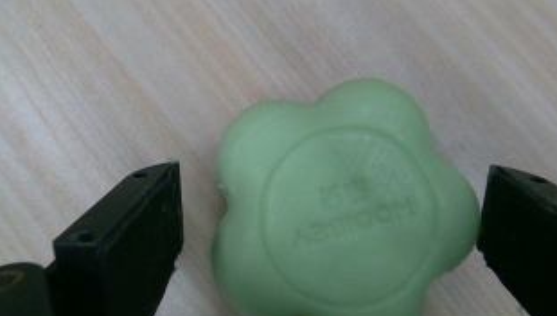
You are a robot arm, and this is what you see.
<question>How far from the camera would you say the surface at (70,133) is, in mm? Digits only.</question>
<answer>117</answer>
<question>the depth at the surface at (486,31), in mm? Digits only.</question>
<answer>123</answer>
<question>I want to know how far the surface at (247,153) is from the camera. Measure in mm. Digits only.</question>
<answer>86</answer>
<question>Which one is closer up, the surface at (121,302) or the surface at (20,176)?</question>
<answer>surface at (121,302)</answer>
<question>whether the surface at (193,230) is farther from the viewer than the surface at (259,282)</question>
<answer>yep</answer>
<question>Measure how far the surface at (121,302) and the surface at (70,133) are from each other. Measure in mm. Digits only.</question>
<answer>69</answer>
